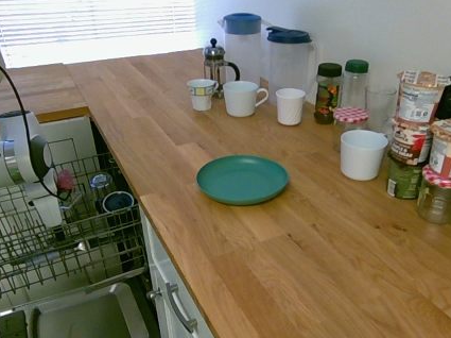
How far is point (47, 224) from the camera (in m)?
0.96
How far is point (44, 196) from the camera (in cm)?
94.0
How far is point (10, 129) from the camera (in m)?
0.86
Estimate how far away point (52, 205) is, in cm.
94.4
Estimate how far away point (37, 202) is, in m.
0.93
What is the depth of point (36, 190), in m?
0.92
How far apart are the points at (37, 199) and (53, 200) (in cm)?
3.3
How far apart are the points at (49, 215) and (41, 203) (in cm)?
3.2
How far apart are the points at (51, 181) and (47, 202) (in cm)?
5.0
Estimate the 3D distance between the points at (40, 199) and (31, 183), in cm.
4.2
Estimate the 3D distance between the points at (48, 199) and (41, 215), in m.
0.04
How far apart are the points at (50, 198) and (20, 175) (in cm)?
10.6
